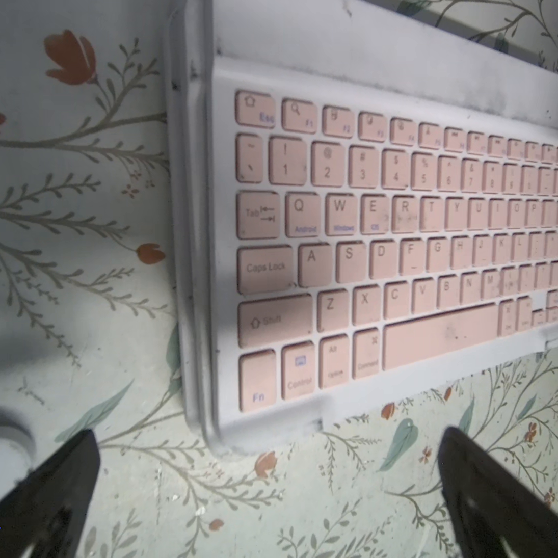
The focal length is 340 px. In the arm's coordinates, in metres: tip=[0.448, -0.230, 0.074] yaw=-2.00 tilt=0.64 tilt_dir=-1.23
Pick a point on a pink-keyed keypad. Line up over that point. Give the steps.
Pink-keyed keypad: pixel (407, 221)
Going straight down, the gripper lands at: (236, 412)
Gap right in the picture ~ 0.076 m
Gap up in the picture ~ 0.060 m
Picture right, in the arm's axes = (cos(yaw), sin(yaw)) = (cos(-2.00), sin(-2.00)) = (-0.416, -0.909)
Picture up, in the arm's axes = (-sin(yaw), cos(yaw)) = (0.909, -0.416)
Move = gap right * picture right + gap up * picture up = 0.076 * (-0.416, -0.909) + 0.060 * (0.909, -0.416) = (0.023, -0.094) m
Target = tip + move = (0.448, -0.230) + (0.023, -0.094) = (0.471, -0.324) m
Distance to move = sqrt(0.023**2 + (-0.094)**2) = 0.097 m
Lined up to begin with (within 0.02 m)? 0.097 >= 0.02, so no
